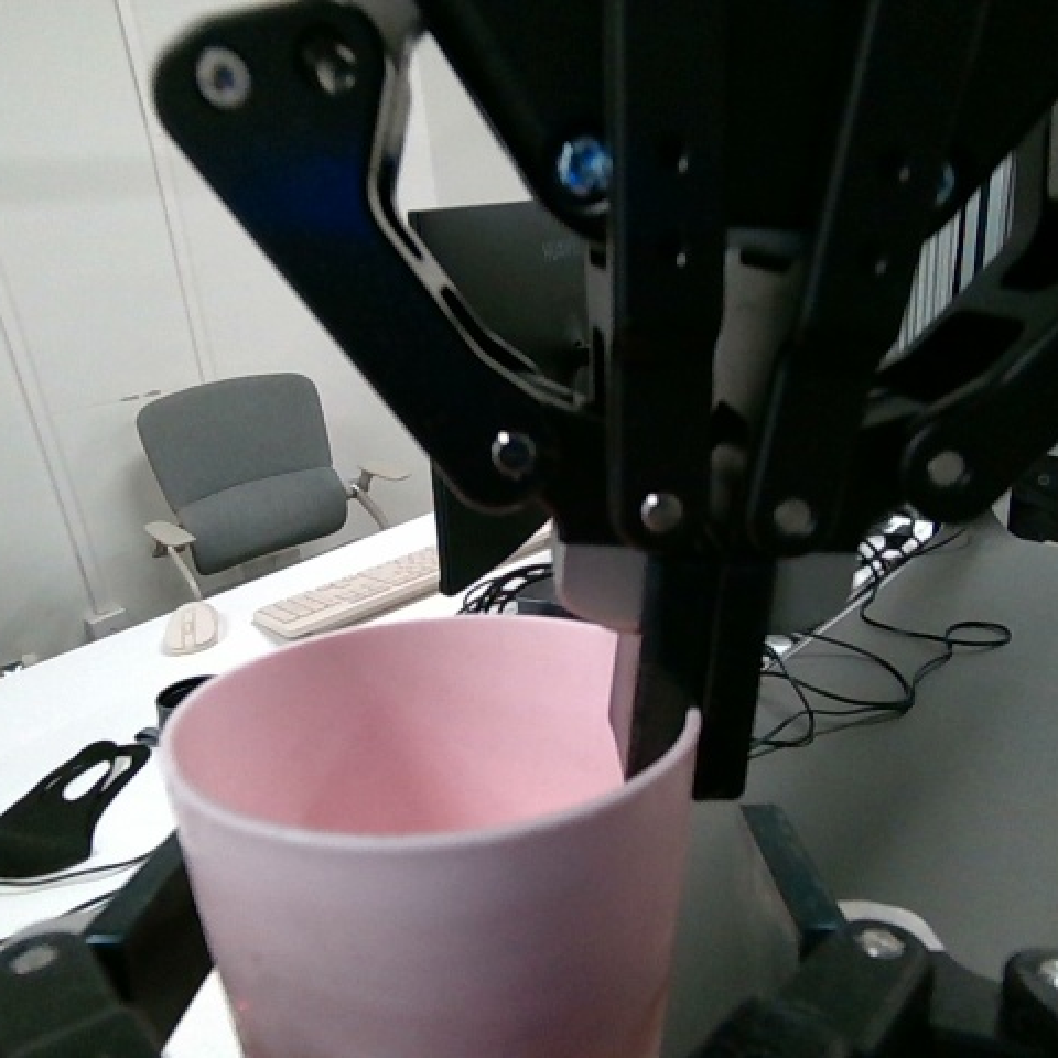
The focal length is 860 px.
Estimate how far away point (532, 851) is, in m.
0.100
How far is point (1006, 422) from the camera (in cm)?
12.0
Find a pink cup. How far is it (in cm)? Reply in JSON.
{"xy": [430, 869], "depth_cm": 9.8}
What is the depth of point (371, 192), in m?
0.101
